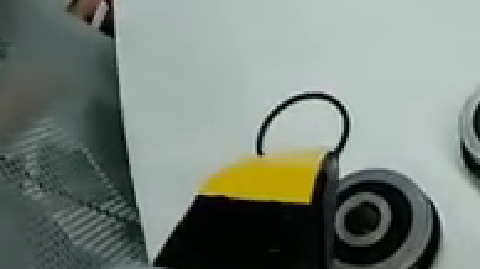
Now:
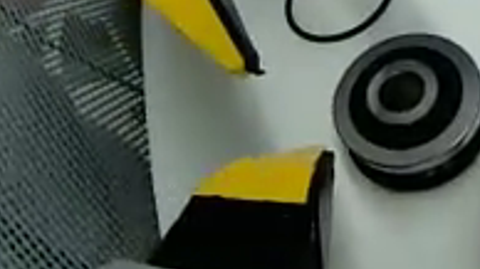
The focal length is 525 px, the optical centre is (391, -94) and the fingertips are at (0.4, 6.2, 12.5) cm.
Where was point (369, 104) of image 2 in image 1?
[337, 230]
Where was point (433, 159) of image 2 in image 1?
out of view
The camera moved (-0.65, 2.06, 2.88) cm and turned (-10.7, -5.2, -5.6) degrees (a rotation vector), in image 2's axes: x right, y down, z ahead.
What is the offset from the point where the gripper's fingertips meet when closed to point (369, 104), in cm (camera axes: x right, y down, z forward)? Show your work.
Same point in image 1: (337, 230)
Lens distortion: too large to triangulate
Depth ≈ 13.1 cm
Right of the camera ≈ -0.6 cm
Down from the camera ≈ 5.2 cm
Offset = (right, down, depth) - fingertips = (-0.6, 5.2, 13.1) - (0.4, 6.2, 12.5) = (-1.0, -1.0, 0.6) cm
Would closing now pinch that exact spot? maybe
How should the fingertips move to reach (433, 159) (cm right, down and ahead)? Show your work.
Same point in image 1: out of view, so can't triangulate
Depth ≈ 11.7 cm
Right of the camera ≈ 1.0 cm
Down from the camera ≈ 6.2 cm
Offset = (right, down, depth) - fingertips = (1.0, 6.2, 11.7) - (0.4, 6.2, 12.5) = (0.6, 0.0, -0.8) cm
Would closing now pinch that exact spot? yes
